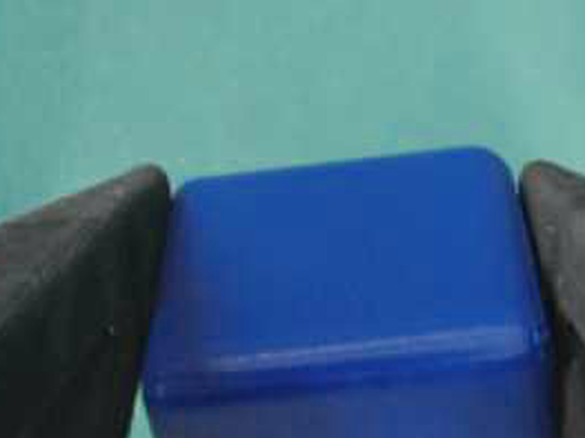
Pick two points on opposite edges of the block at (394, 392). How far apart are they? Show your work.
Actual size ≈ 3.7 cm
Opposite edges: (150, 421), (549, 374)
Apparent size = √((549 − 150)² + (421 − 374)²) = 402 px
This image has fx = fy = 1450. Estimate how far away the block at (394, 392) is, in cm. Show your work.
Distance from the camera = focal length × actual size / apparent size = 1450 × 3.7 / 402 = 13.3 cm
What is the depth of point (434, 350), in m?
0.13
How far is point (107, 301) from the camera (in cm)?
13.2
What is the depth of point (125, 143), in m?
0.34
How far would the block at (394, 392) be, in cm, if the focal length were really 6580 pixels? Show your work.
Distance from the camera = focal length × actual size / apparent size = 6580 × 3.7 / 402 = 60.6 cm
